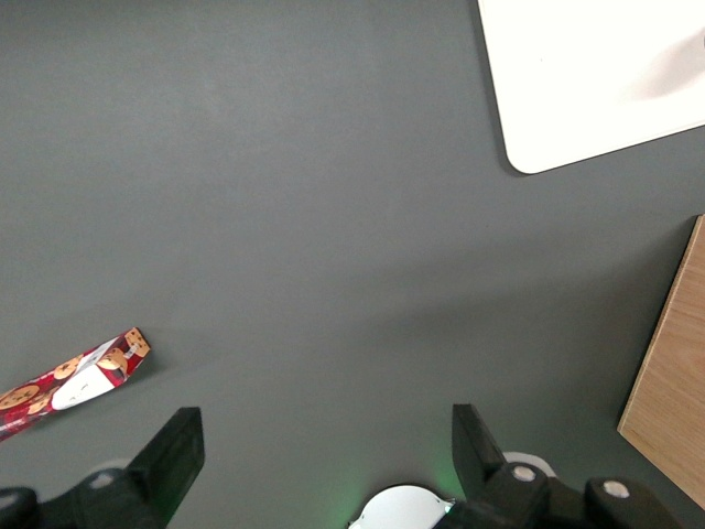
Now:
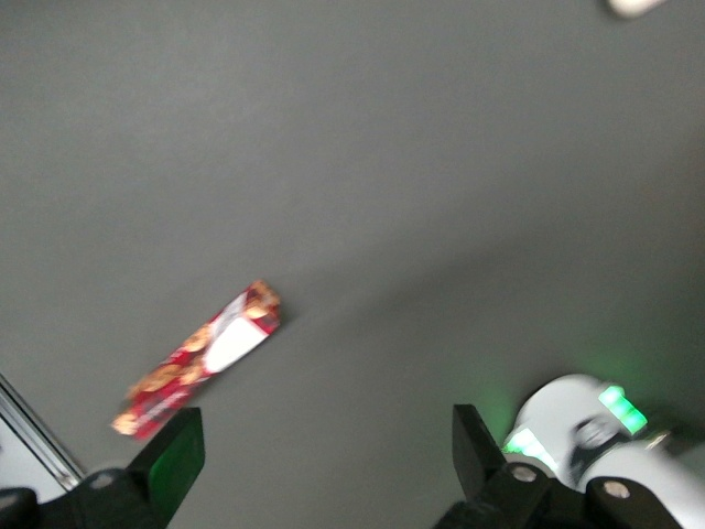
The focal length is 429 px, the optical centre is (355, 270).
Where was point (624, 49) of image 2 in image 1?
[510, 207]
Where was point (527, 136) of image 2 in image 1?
[408, 261]
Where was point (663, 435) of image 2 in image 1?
out of view
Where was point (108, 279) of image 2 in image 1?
out of view
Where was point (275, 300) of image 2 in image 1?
[141, 352]
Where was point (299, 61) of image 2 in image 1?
[206, 149]
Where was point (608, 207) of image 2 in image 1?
[476, 342]
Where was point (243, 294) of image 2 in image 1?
[116, 339]
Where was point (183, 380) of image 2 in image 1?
[31, 409]
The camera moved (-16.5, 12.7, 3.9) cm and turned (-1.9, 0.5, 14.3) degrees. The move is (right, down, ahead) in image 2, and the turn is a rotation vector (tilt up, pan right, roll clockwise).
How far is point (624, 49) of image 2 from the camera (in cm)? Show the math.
In image 1: (510, 207)
Lens distortion: small
With the camera's turn undone = (510, 207) rotated by (1.9, -0.5, -14.3) degrees = (485, 157)
Disparity in x = 485 − 624 = -139 px
Pixels from centre = 485 − 355 = 130 px
Depth = (focal length × move right − pixels from centre × move ahead) / disparity = (429 × (-16.5) − 130 × 3.9) / (-139) = (-7078.5 − 507) / (-139) = -7585.5 / (-139) = 54.6 cm
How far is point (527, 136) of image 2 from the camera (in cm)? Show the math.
In image 1: (408, 261)
Lens distortion: small
With the camera's turn undone = (408, 261) rotated by (1.9, -0.5, -14.3) degrees = (399, 235)
Disparity in x = 399 − 527 = -128 px
Pixels from centre = 399 − 355 = 44 px
Depth = (focal length × move right − pixels from centre × move ahead) / disparity = (429 × (-16.5) − 44 × 3.9) / (-128) = (-7078.5 − 171.6) / (-128) = -7250.1 / (-128) = 56.6 cm
